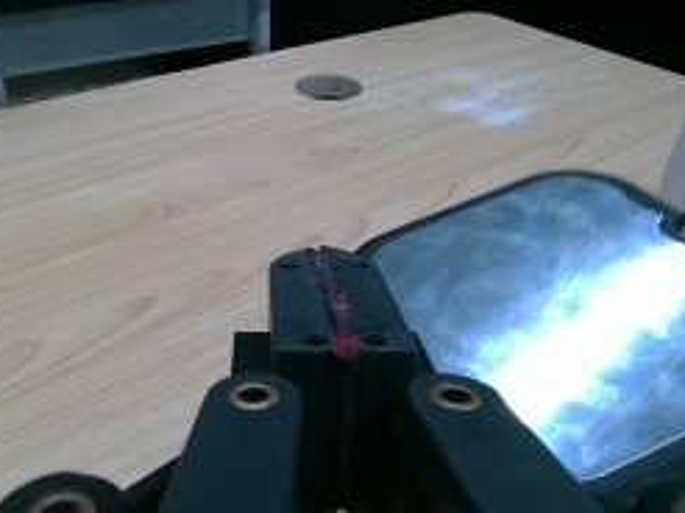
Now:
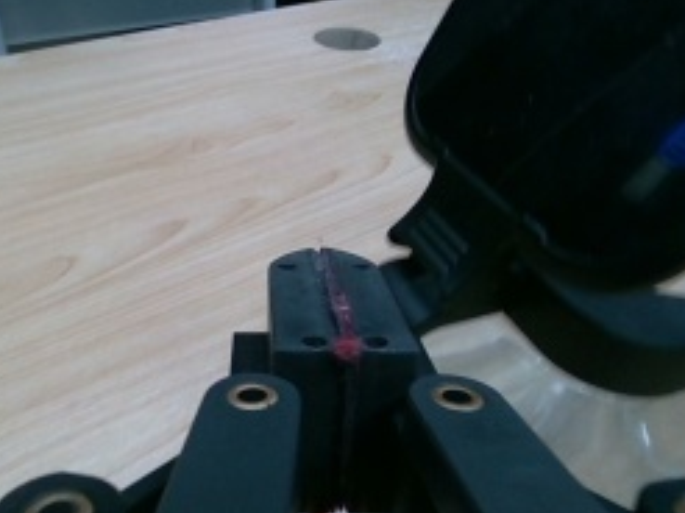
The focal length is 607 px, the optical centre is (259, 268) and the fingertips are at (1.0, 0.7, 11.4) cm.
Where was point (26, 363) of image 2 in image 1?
out of view
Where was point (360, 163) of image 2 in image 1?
[336, 227]
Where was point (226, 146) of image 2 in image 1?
[201, 211]
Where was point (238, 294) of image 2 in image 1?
[203, 382]
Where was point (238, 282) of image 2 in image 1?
[203, 369]
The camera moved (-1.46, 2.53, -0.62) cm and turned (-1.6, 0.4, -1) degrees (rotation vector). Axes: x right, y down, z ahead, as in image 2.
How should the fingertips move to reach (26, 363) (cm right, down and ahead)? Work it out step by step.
Match in image 1: out of view, so can't triangulate
Estimated depth ≈ 20.2 cm
Right of the camera = (x - centre x) * depth / focal length = (26 - 259) * 20.2 / 607 = -7.8 cm
Down from the camera = (y - centre y) * depth / focal length = (363 - 268) * 20.2 / 607 = 3.2 cm
From the fingertips = (right, down, depth) - fingertips = (-7.8, 3.2, 20.2) - (1.0, 0.7, 11.4) = (-8.8, 2.5, 8.8) cm
Would closing now pinch that exact spot? no
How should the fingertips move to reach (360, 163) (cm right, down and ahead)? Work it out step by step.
Match in image 1: (336, 227)
Lens distortion: small
Corrected for the turn = (336, 227) rotated by (1.6, -0.4, 1) degrees = (333, 211)
Shift in y = 211 - 163 = 48 px
Pixels from centre = 211 - 268 = -57 px
Depth = (focal length * move down - pixels from centre * move ahead) / shift = (607 * 2.53 - (-57) * (-0.62)) / 48 = (1535.71 - 35.34) / 48 = 1500.37 / 48 = 31.3 cm
Right of the camera = (x - centre x) * depth / focal length = (360 - 259) * 31.3 / 607 = 5.2 cm
Down from the camera = (y - centre y) * depth / focal length = (163 - 268) * 31.3 / 607 = -5.4 cm
From the fingertips = (right, down, depth) - fingertips = (5.2, -5.4, 31.3) - (1.0, 0.7, 11.4) = (4.2, -6.1, 19.9) cm
Would closing now pinch that exact spot? no
